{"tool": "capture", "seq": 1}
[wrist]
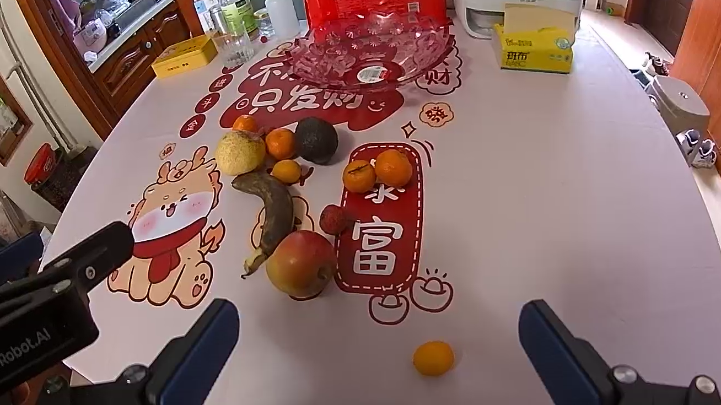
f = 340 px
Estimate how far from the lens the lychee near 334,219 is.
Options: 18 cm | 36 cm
36 cm
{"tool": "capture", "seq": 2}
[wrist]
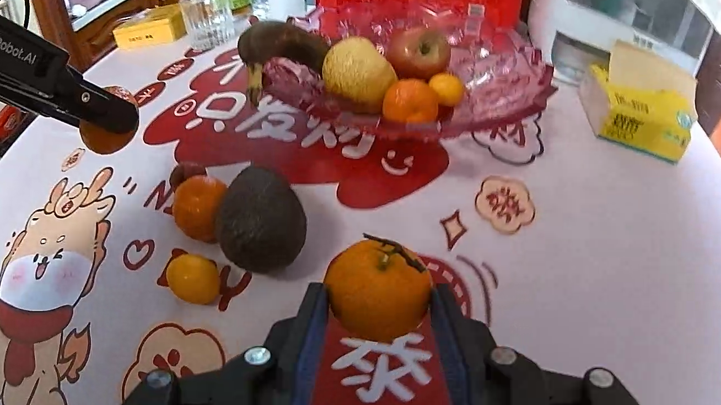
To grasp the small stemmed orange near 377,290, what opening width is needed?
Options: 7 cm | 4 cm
4 cm
